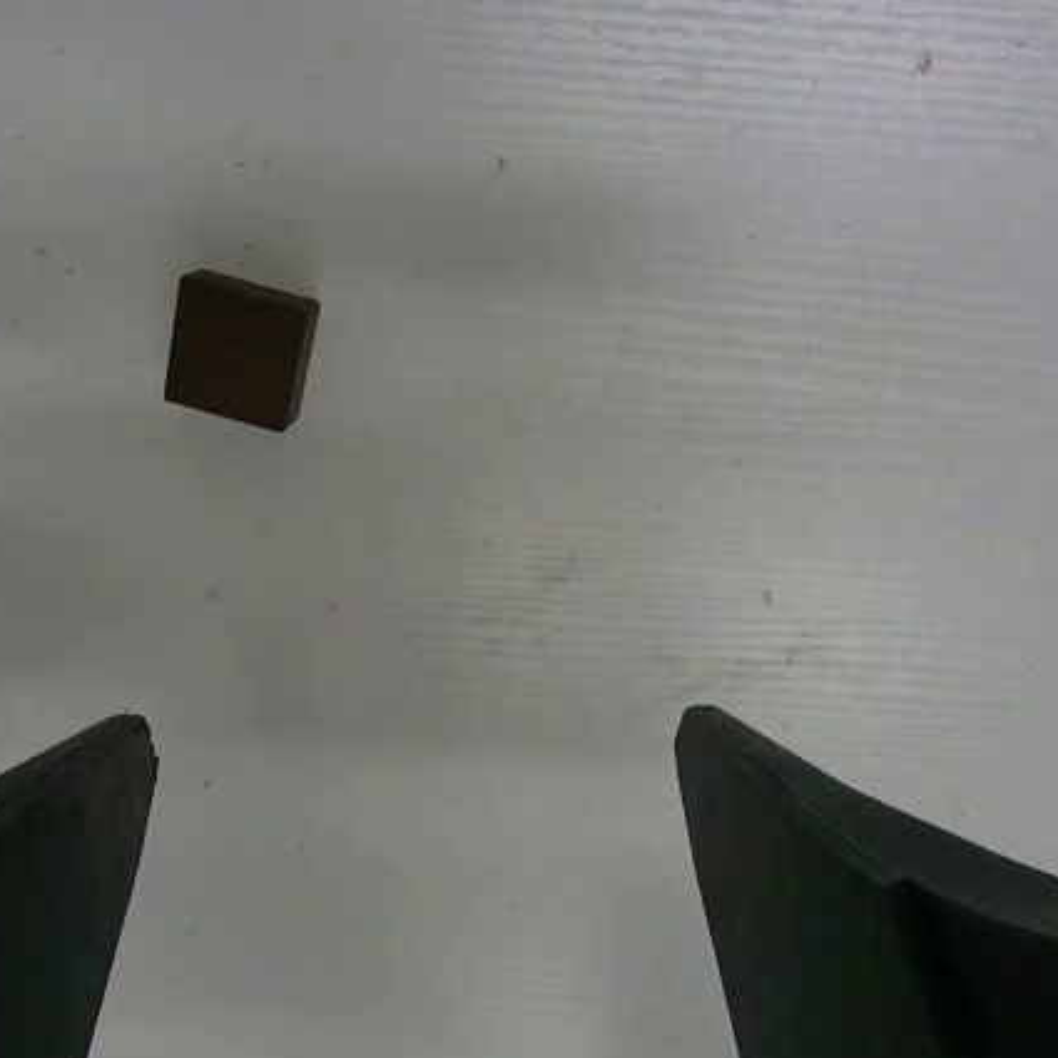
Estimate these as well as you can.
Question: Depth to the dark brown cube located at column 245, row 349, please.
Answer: Roughly 222mm from the viewpoint.

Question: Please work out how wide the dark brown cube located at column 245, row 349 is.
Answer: Somewhere near 31mm.

